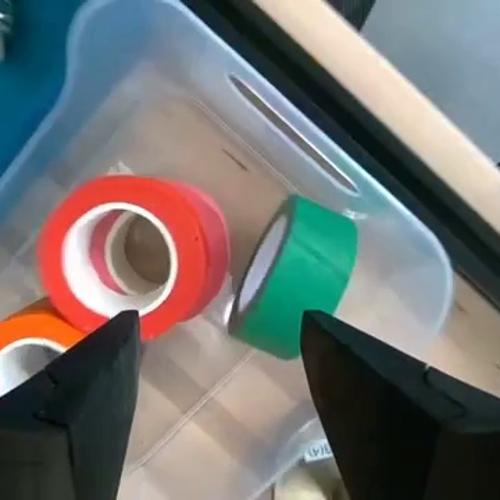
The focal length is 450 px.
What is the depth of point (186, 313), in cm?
16.7
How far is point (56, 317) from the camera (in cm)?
17.2
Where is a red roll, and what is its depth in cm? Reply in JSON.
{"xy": [88, 296], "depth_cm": 17.0}
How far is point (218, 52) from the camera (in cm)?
13.2
